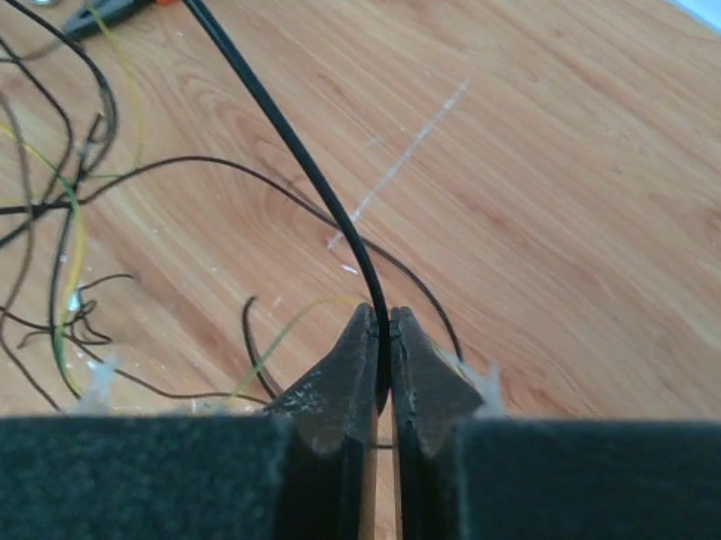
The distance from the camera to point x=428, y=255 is 357mm.
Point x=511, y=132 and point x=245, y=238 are 195mm apart.
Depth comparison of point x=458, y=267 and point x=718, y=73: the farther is point x=718, y=73.
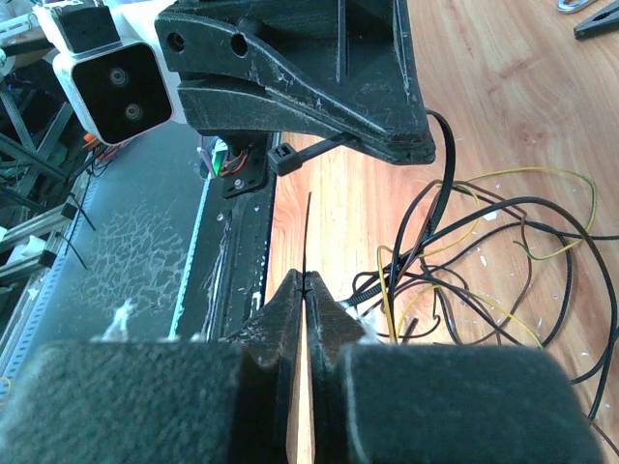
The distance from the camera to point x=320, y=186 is 434mm.
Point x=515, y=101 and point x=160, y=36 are 331mm apart.
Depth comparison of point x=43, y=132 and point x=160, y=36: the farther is point x=43, y=132.
